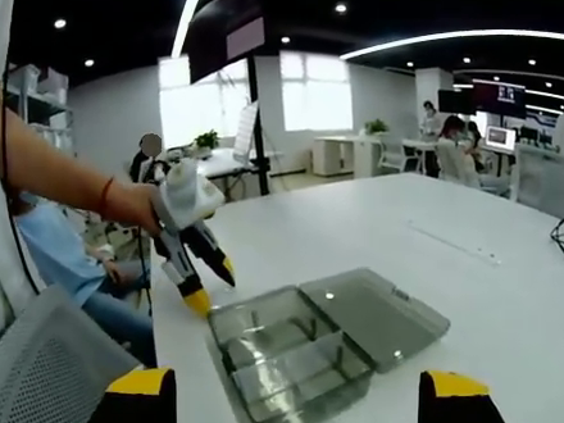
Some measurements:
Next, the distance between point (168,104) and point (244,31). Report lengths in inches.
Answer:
Roughly 175.1 inches.
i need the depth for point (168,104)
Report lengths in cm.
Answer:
Roughly 451.5 centimeters.
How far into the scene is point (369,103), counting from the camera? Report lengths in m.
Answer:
Roughly 5.785 meters.
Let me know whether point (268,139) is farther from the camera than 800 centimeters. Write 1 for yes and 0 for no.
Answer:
0
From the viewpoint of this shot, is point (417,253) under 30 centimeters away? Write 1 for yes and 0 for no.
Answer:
0
